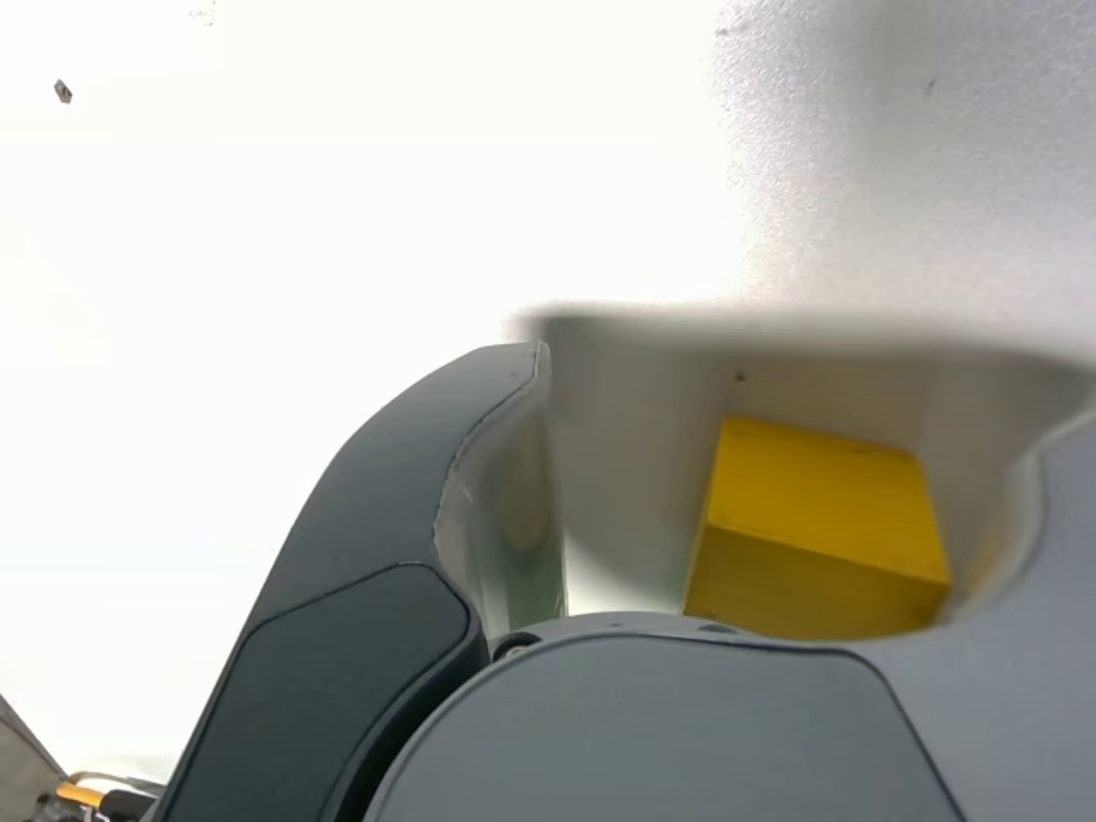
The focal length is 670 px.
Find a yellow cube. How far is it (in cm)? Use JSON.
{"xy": [821, 533], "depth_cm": 11.8}
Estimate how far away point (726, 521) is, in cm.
11.9
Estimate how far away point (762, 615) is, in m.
0.122
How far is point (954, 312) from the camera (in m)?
0.123
